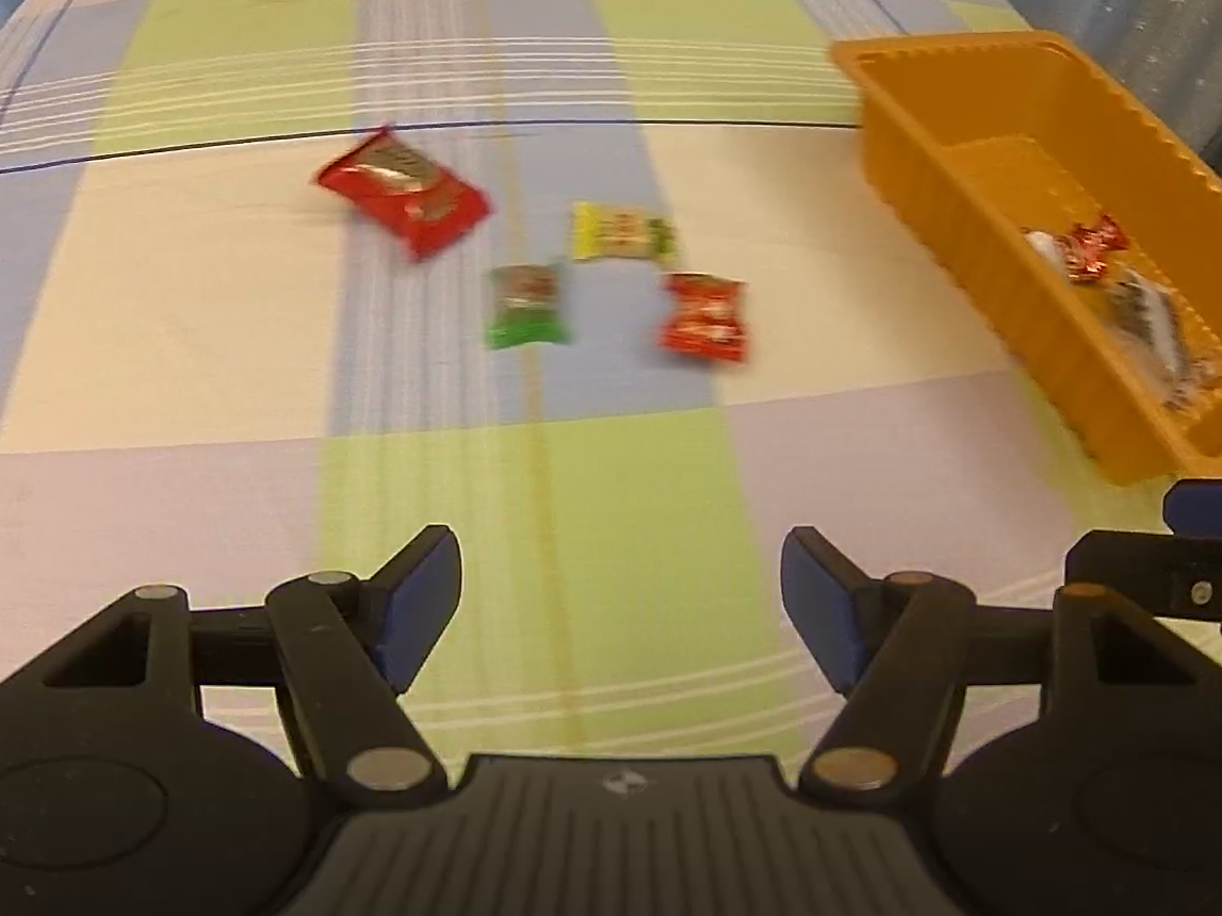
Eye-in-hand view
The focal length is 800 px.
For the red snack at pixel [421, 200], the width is 0.034 m.
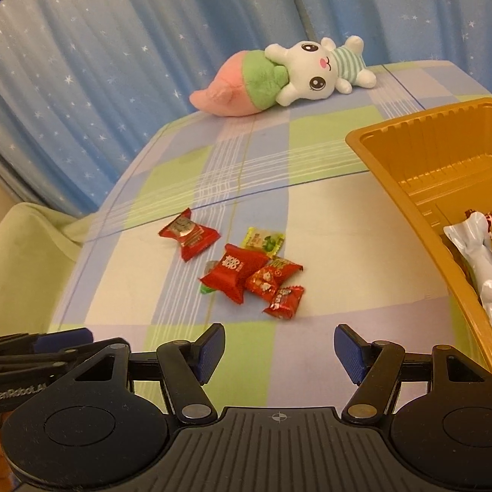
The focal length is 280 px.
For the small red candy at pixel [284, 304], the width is 0.020 m.
